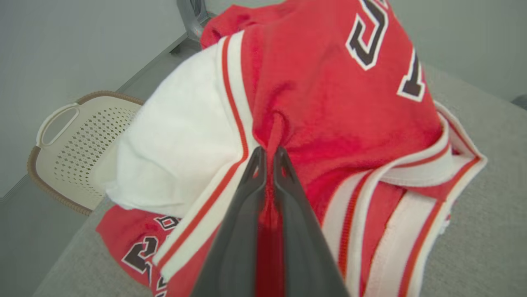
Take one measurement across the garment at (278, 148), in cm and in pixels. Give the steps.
Physical size ≈ 22.7 cm
Opposite edges: (118, 148), (475, 148)
Size in the image = 475 - 118 = 357 px
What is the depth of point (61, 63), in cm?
40.2
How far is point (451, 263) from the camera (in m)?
0.135
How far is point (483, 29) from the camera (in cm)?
38.6
